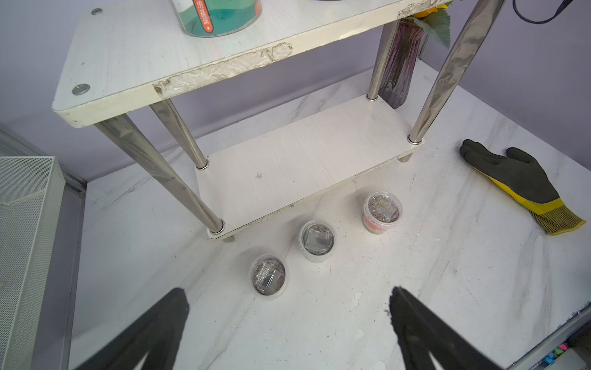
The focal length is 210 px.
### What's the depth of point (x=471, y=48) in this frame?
30.6 cm

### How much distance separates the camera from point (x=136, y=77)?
16.2 cm

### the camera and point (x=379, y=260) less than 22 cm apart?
No

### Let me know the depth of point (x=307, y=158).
46.9 cm

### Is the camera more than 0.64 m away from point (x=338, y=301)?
No

